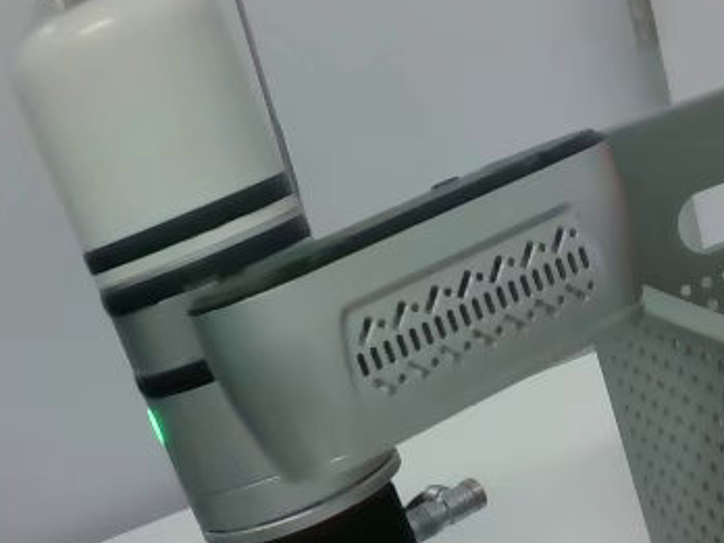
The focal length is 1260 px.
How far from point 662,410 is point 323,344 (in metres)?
0.166

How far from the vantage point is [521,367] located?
367 mm

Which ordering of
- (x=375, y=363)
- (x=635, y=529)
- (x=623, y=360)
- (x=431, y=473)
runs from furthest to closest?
(x=431, y=473) > (x=635, y=529) > (x=623, y=360) > (x=375, y=363)

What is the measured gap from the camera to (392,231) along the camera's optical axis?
1.118 feet

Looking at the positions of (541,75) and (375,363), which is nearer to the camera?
(375,363)

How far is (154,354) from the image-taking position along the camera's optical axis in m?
0.351

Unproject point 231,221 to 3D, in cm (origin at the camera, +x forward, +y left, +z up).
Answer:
(34.8, 3.6, 1.4)

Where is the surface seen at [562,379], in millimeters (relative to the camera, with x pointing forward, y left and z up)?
(835, -131, -71)

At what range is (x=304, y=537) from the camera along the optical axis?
34.9 cm

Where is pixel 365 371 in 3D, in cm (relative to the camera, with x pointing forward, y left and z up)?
(34.0, -0.1, -2.7)

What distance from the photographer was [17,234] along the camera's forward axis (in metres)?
0.783

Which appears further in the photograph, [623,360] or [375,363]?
[623,360]

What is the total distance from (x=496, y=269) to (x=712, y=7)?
1.631 ft

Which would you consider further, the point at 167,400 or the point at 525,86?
the point at 525,86

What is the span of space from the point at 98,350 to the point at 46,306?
0.144ft

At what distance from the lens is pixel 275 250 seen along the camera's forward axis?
356 mm

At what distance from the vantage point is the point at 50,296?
0.793 metres

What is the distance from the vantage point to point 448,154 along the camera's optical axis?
0.851 metres

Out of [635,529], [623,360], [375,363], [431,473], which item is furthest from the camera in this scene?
[431,473]

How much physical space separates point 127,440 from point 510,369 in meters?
0.500

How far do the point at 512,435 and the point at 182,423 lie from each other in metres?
0.438

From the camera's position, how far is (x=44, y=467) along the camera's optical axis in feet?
2.639

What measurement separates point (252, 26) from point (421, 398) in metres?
0.501
